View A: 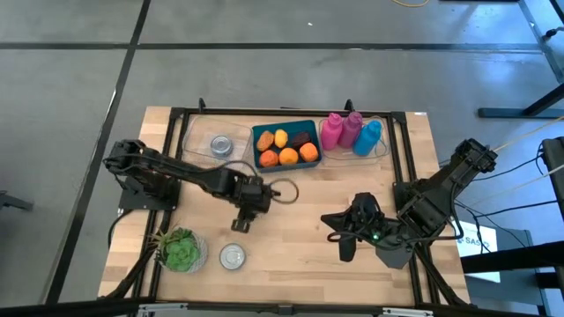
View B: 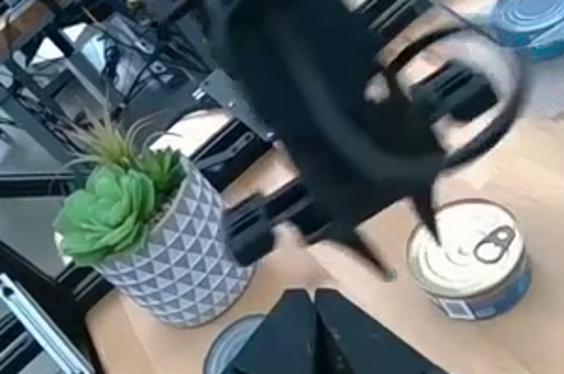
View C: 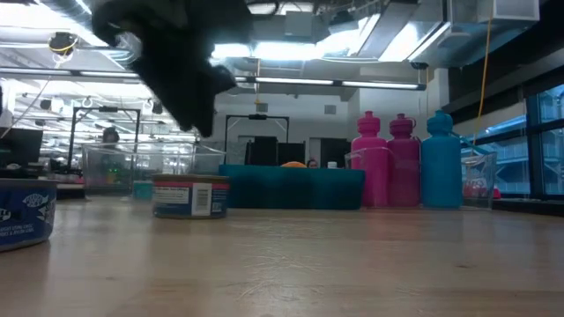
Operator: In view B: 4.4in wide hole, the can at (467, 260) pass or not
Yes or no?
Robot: Yes.
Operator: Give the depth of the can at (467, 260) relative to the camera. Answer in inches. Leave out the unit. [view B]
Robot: 17.1
